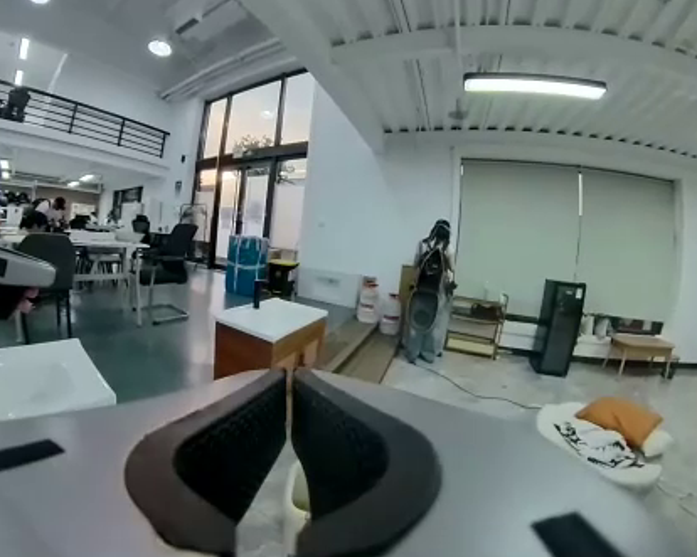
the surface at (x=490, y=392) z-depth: 227 cm
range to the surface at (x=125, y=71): 362 cm
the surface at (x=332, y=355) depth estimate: 231 cm
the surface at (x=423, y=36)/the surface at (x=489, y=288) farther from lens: the surface at (x=489, y=288)
